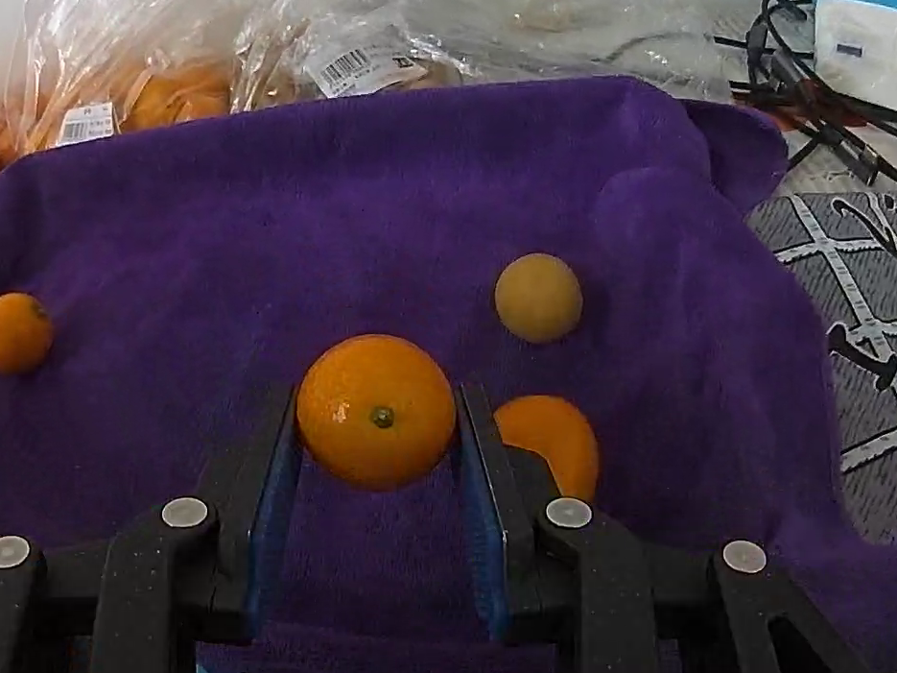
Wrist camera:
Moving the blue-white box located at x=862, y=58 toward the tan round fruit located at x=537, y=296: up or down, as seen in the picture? Down
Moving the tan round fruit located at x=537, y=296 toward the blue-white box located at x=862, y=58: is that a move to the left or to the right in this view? Right
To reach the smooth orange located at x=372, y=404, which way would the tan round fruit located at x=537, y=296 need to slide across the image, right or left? Left
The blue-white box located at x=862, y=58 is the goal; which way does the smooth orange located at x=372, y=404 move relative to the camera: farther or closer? Farther
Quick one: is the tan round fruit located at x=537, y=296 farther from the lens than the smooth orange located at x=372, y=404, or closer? Farther
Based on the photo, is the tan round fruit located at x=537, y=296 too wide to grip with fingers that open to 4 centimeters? No
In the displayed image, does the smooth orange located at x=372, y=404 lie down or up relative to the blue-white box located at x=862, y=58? Down
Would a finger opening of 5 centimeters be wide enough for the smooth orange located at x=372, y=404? Yes
